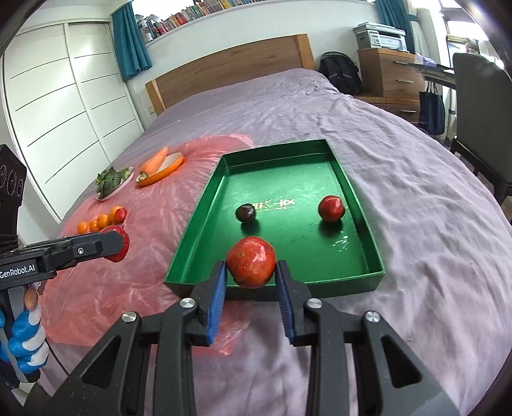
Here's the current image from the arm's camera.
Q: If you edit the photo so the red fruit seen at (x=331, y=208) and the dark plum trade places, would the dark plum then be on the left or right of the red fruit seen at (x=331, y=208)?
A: right
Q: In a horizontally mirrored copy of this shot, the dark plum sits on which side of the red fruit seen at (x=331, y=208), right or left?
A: right
